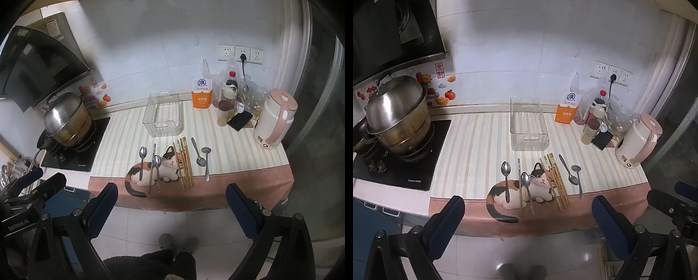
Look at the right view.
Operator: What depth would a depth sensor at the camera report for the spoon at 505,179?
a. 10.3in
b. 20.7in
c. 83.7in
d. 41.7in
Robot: b
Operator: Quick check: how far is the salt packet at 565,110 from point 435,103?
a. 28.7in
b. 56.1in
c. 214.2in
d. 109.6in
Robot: a
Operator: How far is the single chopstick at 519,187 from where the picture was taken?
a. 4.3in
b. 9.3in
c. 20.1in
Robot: c
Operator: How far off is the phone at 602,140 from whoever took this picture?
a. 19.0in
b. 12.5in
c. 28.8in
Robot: c
